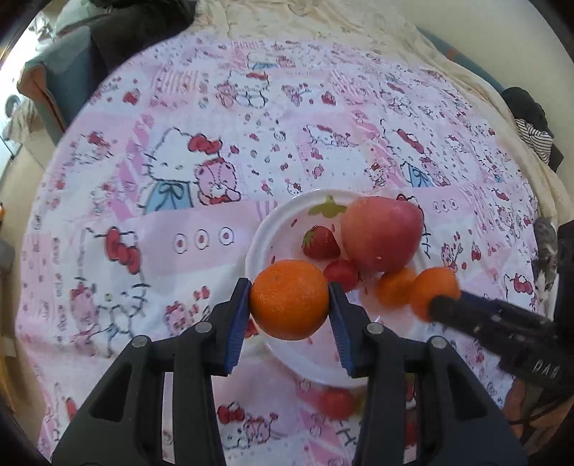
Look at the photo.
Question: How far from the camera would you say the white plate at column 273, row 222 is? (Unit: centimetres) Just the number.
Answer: 20.5

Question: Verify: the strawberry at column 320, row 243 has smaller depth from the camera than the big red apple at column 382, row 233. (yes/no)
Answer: No

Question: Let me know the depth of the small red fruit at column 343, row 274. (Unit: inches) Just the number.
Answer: 7.6

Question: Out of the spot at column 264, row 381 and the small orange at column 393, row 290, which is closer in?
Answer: spot at column 264, row 381

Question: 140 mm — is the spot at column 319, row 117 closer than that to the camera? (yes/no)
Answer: No

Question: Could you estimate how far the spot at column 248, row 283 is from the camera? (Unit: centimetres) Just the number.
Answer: 11.3

